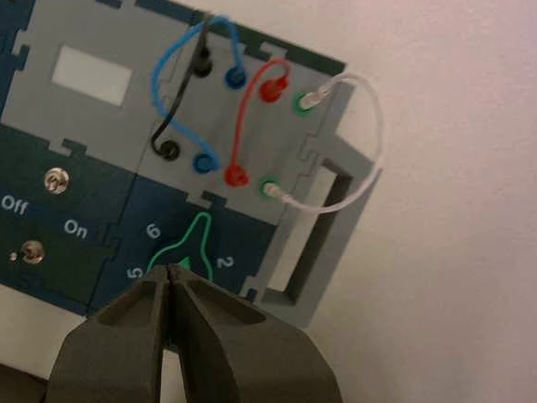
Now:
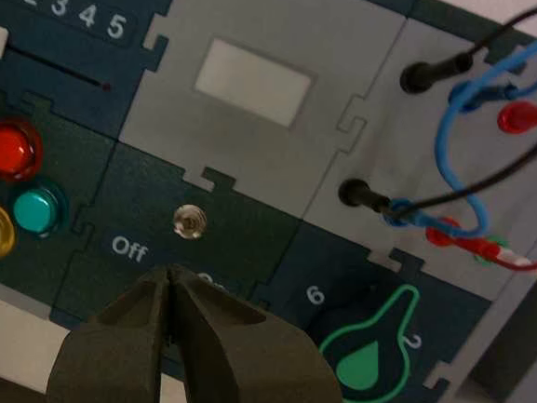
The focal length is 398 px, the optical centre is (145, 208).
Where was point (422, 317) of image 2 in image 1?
[231, 242]
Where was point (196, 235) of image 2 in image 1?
[62, 190]
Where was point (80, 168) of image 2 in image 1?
out of view
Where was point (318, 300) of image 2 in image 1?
[156, 234]
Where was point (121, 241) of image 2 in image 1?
[8, 199]
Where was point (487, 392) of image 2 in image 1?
[284, 296]
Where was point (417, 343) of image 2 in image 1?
[230, 263]
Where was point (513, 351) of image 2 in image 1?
[302, 265]
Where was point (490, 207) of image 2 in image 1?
[264, 156]
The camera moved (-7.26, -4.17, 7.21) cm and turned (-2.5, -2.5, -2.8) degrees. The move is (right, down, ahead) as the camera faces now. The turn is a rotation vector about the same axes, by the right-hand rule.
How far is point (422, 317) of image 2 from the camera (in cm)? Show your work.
In image 1: (231, 242)
Lens distortion: small
Corrected for the turn = (231, 242) rotated by (2.5, 2.5, 2.8) degrees = (248, 229)
Disparity in x = 248 - 422 = -174 px
Pixels from centre = 248 - 145 = 103 px
Depth = (focal length * move right - pixels from centre * move ahead) / disparity = (398 * (-7.26) - 103 * 7.21) / (-174) = (-2889.48 - 742.63) / (-174) = -3632.11 / (-174) = 20.9 cm
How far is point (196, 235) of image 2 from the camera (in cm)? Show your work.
In image 1: (62, 190)
Lens distortion: small
Corrected for the turn = (62, 190) rotated by (2.5, 2.5, 2.8) degrees = (81, 169)
Disparity in x = 81 - 196 = -115 px
Pixels from centre = 81 - 145 = -64 px
Depth = (focal length * move right - pixels from centre * move ahead) / disparity = (398 * (-7.26) - (-64) * 7.21) / (-115) = (-2889.48 - (-461.44)) / (-115) = -2428.04 / (-115) = 21.1 cm
